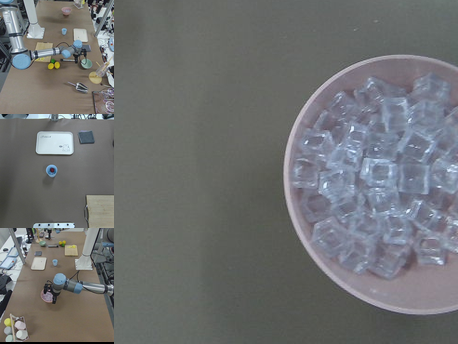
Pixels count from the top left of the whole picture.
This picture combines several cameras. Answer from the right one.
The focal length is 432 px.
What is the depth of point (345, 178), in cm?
36.7
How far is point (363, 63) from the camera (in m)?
0.351
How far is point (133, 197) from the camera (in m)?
0.414
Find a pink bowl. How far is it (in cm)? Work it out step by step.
Pixel: (412, 195)
Opposite edges: (410, 56), (410, 313)
Apparent span = 313 - 56 = 257 px
Real span ~ 19.8 cm
Depth = focal length * real span / apparent span = 432 * 19.8 / 257 = 33.3 cm
